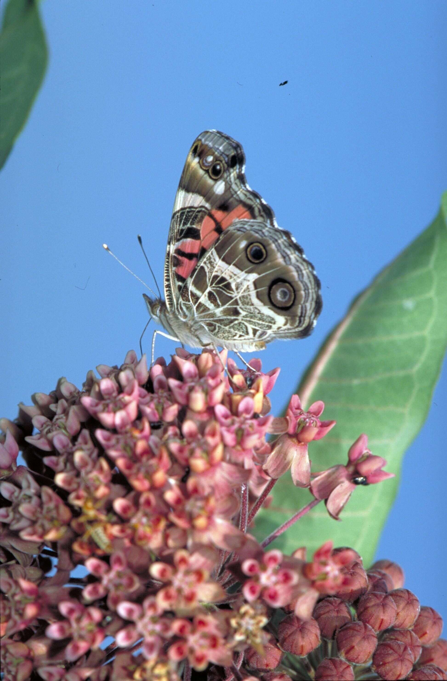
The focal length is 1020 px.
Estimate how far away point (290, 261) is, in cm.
16.3
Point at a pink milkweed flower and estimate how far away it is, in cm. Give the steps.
Position in the image: (296, 441)
Opposite edges: (280, 477), (314, 402)
Size in the image = sqrt((314 - 280)^2 + (477 - 402)^2) = 82 px
True size: about 1.2 cm
Distance = focal length * true size / size in the image = 1020 * 1.2 / 82 = 14.9 cm
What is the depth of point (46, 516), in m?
0.128
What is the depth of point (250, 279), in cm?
16.9
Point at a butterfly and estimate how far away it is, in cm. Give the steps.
Position in the image: (231, 259)
Opposite edges: (198, 136), (253, 351)
Size in the image = sqrt((253 - 198)^2 + (351 - 136)^2) = 222 px
True size: about 3.7 cm
Distance = focal length * true size / size in the image = 1020 * 3.7 / 222 = 17.0 cm
